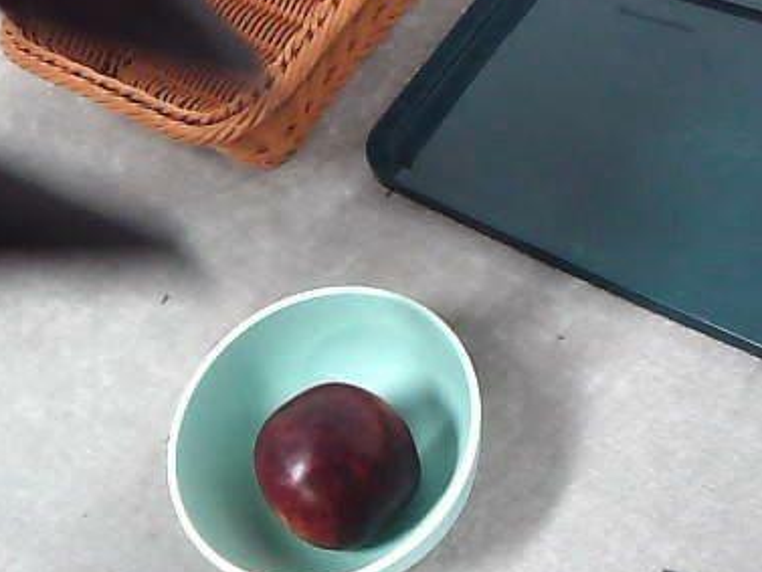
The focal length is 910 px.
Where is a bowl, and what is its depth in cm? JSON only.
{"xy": [320, 336], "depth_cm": 37.8}
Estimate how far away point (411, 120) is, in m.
0.46
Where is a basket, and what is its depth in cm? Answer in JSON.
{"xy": [306, 79], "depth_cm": 43.2}
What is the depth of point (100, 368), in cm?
44.7
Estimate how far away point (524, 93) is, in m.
0.44
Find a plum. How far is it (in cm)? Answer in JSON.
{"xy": [334, 463], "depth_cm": 32.1}
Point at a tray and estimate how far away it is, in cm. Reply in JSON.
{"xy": [702, 146], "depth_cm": 40.0}
